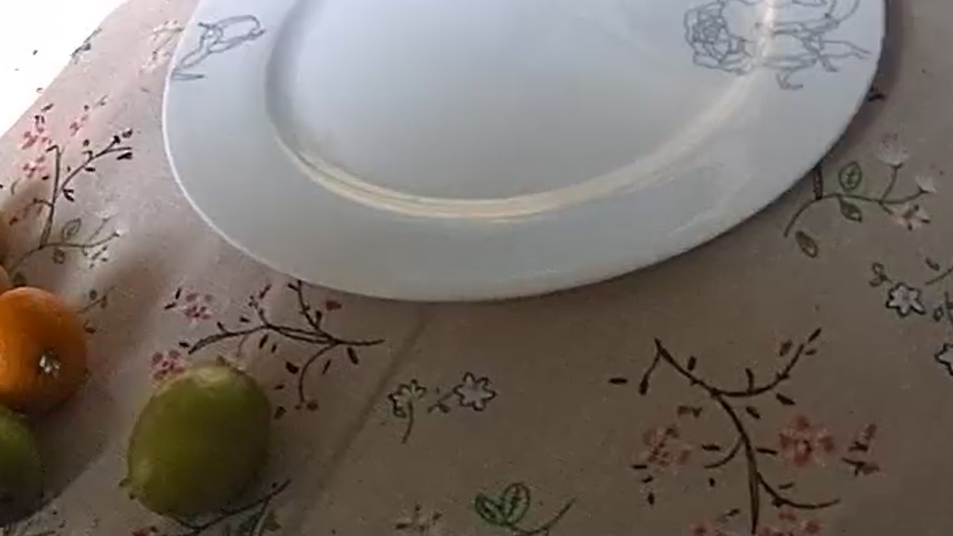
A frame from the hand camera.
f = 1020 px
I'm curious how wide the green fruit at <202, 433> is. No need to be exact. roughly 29 millimeters
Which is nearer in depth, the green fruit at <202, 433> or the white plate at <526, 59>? Closer: the green fruit
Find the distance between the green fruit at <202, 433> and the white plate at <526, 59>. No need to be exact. Close to 136 millimeters.
